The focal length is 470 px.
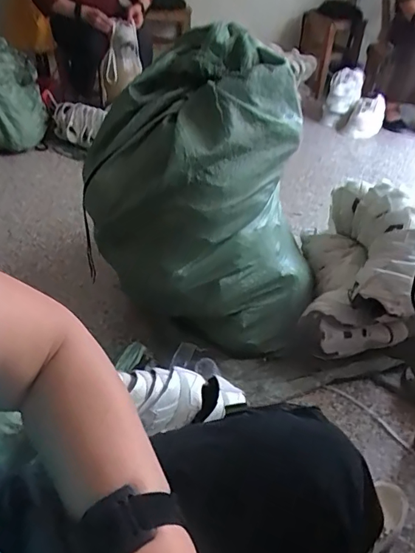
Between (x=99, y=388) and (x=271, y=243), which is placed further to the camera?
(x=271, y=243)

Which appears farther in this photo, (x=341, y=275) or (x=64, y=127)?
(x=64, y=127)

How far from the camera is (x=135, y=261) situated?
941 mm

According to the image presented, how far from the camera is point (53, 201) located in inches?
64.36

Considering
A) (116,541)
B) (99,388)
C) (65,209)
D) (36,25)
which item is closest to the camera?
(116,541)

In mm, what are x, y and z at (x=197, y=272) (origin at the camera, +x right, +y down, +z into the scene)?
(-20, -9, 921)

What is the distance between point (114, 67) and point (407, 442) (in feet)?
5.988

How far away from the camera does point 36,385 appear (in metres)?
0.340

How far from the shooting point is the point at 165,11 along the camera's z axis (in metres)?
2.383

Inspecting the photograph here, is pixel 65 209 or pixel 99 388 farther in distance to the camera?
pixel 65 209

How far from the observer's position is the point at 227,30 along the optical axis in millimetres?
1004

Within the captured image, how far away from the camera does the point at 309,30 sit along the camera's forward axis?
2.384 metres

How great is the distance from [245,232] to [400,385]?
47.7cm

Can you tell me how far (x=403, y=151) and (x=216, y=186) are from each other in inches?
60.56

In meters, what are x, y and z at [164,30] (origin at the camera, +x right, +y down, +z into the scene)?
(-0.227, -1.293, 2.412)

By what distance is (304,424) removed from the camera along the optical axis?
15.85 inches

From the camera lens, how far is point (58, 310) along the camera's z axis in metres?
0.354

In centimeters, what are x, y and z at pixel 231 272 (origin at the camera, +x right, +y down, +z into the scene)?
(5.0, -0.9, 95.3)

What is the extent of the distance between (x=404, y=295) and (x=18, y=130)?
1.596 m

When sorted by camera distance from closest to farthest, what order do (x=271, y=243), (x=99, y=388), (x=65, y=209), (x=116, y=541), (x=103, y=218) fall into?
(x=116, y=541), (x=99, y=388), (x=103, y=218), (x=271, y=243), (x=65, y=209)

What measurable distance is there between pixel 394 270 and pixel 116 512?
802mm

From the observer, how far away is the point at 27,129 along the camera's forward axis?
6.120 feet

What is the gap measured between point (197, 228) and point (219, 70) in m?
0.332
